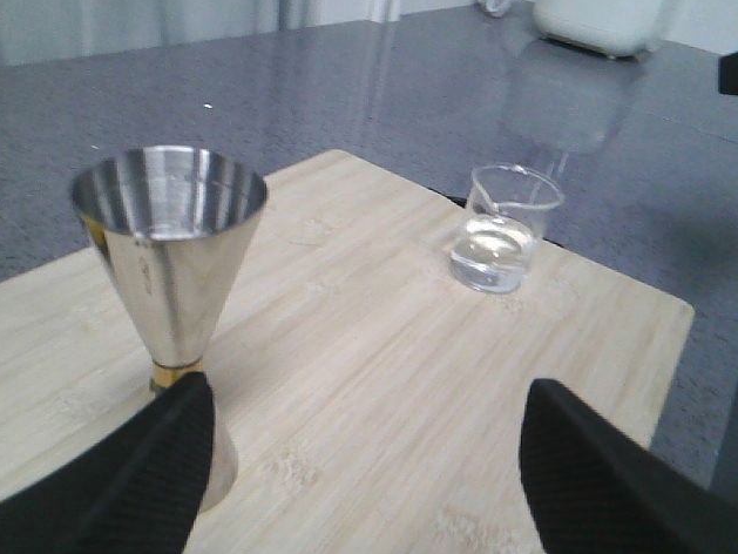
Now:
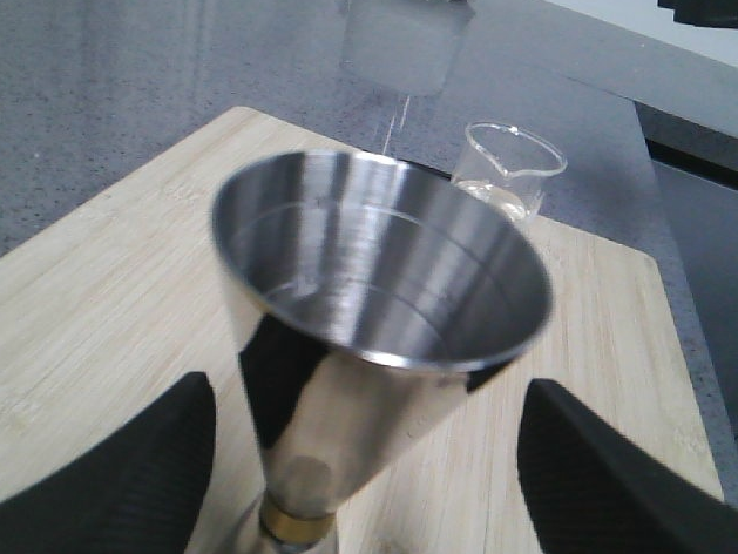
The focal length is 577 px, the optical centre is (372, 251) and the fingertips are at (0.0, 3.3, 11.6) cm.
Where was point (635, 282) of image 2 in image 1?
[654, 324]
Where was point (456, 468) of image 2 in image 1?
[372, 421]
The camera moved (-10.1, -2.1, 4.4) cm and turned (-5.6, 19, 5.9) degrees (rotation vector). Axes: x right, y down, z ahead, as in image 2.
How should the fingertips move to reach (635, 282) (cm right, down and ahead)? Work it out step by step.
Same point in image 1: (654, 324)
Lens distortion: small
Without the rotation = (654, 324) rotated by (5.6, -19, -5.9) degrees = (445, 246)
Disparity in x = 445 - 635 = -190 px
Pixels from centre = 445 - 372 = 73 px
Depth = (focal length * move right - pixels from centre * move ahead) / disparity = (577 * (-10.1) - 73 * 4.4) / (-190) = (-5827.7 - 321.2) / (-190) = -6148.9 / (-190) = 32.4 cm
Right of the camera ~ 14.6 cm
Down from the camera ~ 1.7 cm
Offset = (right, down, depth) - fingertips = (14.6, 1.7, 32.4) - (0.0, 3.3, 11.6) = (14.6, -1.6, 20.8) cm
Between the fingers? no
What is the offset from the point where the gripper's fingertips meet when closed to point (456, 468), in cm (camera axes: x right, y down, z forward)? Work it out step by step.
Same point in image 1: (372, 421)
Lens distortion: small
Without the rotation = (372, 421) rotated by (5.6, -19, -5.9) degrees = (192, 377)
Disparity in x = 192 - 456 = -264 px
Pixels from centre = 192 - 372 = -180 px
Depth = (focal length * move right - pixels from centre * move ahead) / disparity = (577 * (-10.1) - (-180) * 4.4) / (-264) = (-5827.7 - (-792)) / (-264) = -5035.7 / (-264) = 19.1 cm
Right of the camera = (x - centre x) * depth / focal length = (456 - 372) * 19.1 / 577 = 2.8 cm
Down from the camera = (y - centre y) * depth / focal length = (468 - 251) * 19.1 / 577 = 7.2 cm
Offset = (right, down, depth) - fingertips = (2.8, 7.2, 19.1) - (0.0, 3.3, 11.6) = (2.8, 3.9, 7.5) cm
Between the fingers? no
